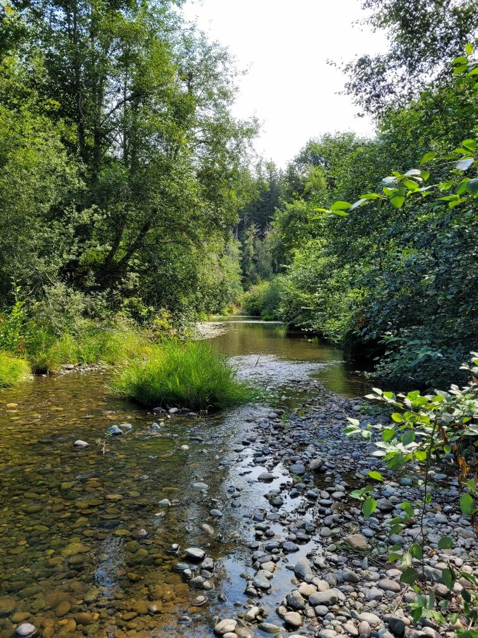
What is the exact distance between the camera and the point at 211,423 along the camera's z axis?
7.50m

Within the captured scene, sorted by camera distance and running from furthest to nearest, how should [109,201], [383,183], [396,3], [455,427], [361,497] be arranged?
[109,201], [396,3], [455,427], [361,497], [383,183]

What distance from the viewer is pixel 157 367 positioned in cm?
877

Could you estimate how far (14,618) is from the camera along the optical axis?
9.30 feet

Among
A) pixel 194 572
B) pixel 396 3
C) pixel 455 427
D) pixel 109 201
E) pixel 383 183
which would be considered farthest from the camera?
pixel 109 201

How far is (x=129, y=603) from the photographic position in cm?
303

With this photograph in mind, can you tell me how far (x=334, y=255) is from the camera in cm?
1005

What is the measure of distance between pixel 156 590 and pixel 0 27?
50.4 feet

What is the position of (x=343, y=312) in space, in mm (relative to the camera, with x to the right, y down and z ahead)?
(3916, -225, 15016)

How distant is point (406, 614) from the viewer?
2.86 meters

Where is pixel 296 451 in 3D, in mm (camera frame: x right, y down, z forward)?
(877, 2031, 6152)

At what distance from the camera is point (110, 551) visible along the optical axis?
361 centimetres

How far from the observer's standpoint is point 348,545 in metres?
3.78

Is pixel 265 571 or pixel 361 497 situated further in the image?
pixel 265 571

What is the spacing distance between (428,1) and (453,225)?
7163 millimetres

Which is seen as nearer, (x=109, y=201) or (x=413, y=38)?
(x=413, y=38)

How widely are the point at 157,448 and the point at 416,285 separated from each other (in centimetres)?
487

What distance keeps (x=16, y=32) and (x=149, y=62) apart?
5022mm

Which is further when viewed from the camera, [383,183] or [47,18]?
[47,18]

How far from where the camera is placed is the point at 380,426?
1.94 m

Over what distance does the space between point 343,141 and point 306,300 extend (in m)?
11.4

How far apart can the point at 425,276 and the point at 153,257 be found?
12.8m

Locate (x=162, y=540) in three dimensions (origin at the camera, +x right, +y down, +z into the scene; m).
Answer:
(-0.73, 2.11, 3.82)
